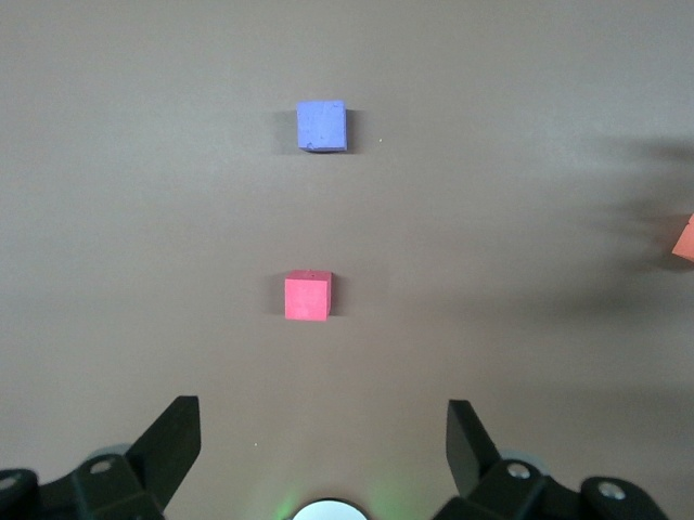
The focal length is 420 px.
the purple cube - width (centimetres): 6.2
